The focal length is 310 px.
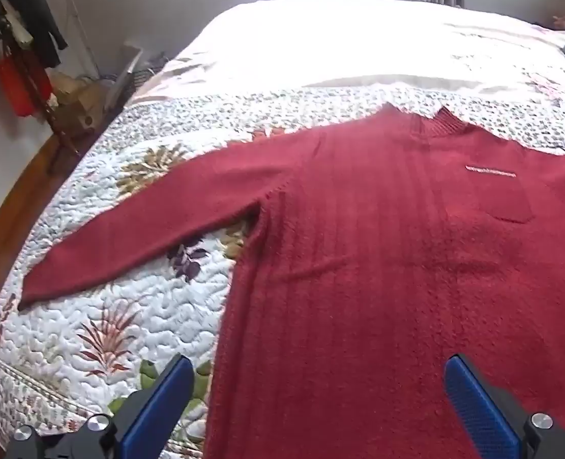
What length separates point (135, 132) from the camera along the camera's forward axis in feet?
2.013

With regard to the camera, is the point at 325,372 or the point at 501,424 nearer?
the point at 501,424

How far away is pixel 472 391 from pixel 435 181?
347 millimetres

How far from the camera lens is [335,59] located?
69.9cm

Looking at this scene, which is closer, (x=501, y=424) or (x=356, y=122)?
(x=501, y=424)

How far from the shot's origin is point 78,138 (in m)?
1.849

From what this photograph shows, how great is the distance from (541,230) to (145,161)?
2.029 ft

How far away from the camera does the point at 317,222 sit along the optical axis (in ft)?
1.160

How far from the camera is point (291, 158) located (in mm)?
438

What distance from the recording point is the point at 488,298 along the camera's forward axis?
261 millimetres

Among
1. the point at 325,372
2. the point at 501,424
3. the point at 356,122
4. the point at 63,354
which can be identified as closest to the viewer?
the point at 501,424

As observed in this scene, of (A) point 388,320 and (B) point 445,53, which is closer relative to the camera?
(A) point 388,320

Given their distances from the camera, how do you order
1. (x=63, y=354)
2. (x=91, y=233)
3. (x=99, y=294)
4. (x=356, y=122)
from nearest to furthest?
(x=63, y=354) < (x=99, y=294) < (x=91, y=233) < (x=356, y=122)

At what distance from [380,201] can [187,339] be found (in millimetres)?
268

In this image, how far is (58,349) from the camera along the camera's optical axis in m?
0.292

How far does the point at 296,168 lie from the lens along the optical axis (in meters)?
0.421

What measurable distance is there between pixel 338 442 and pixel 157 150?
0.526 meters

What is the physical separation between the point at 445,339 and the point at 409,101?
45.3 cm

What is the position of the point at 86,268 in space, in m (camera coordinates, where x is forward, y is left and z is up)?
(0.375, 0.277, -0.045)

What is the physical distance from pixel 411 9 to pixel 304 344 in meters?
1.269

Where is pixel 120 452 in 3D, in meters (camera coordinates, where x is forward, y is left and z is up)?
(0.058, 0.045, -0.055)

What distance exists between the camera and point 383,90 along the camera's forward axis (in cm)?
56.3

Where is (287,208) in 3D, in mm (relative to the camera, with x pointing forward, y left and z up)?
(370, -6, 25)
